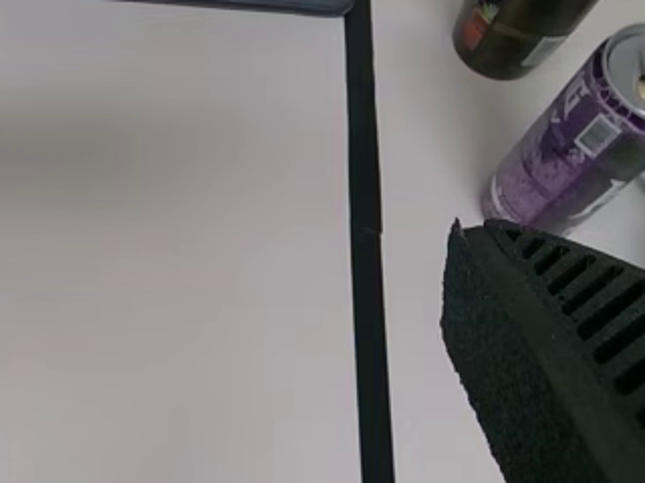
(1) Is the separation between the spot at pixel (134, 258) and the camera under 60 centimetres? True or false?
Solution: true
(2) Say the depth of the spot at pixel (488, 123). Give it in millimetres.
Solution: 528 millimetres
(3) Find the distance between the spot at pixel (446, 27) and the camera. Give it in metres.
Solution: 0.553 metres
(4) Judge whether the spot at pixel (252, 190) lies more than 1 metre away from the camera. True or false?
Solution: false
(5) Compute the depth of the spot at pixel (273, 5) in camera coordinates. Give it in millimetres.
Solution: 524 millimetres
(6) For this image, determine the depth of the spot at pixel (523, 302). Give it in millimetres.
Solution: 95 millimetres
